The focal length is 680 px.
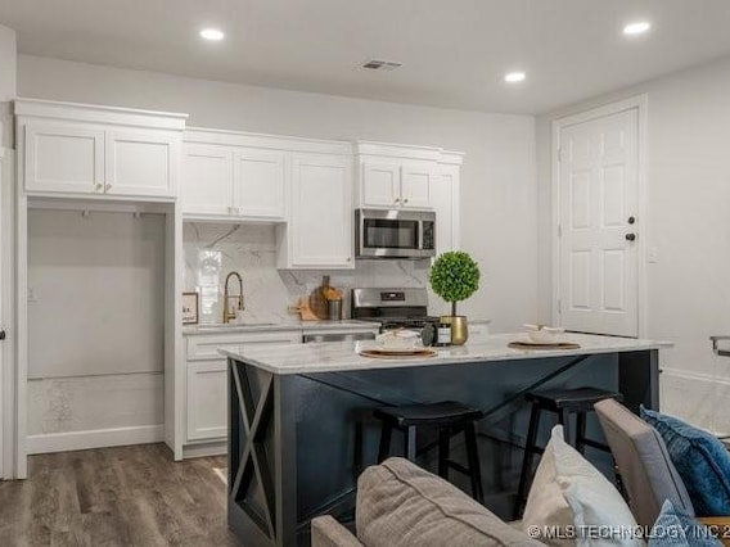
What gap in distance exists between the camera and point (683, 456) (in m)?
1.88

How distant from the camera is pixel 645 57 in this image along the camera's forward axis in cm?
504

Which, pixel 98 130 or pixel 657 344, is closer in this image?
pixel 657 344

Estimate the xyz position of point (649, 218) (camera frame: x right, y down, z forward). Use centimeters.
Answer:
(233, -45, 563)

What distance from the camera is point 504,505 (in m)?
3.54

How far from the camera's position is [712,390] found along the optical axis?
5090 mm

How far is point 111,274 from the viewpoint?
17.0ft

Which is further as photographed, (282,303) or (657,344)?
(282,303)

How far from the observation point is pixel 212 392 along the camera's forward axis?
16.1ft

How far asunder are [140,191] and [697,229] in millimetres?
4135

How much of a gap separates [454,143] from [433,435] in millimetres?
3729

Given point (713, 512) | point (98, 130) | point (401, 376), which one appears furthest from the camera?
point (98, 130)

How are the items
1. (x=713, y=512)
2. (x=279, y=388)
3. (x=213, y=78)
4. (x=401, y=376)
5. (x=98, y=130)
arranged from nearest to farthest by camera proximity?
(x=713, y=512)
(x=279, y=388)
(x=401, y=376)
(x=98, y=130)
(x=213, y=78)

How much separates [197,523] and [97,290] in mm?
2291

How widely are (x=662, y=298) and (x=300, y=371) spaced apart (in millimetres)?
3813

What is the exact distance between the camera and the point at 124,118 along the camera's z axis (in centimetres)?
464

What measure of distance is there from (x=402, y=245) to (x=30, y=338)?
9.81ft

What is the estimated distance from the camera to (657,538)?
1282mm

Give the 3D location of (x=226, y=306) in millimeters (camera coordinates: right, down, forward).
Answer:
(-1105, 262, 5423)

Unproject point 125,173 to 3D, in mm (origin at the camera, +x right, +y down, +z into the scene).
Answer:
(-1652, -686, 4658)

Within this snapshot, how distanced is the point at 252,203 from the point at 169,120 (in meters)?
0.88

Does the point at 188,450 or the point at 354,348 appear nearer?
the point at 354,348

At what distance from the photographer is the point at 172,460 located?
4.77m
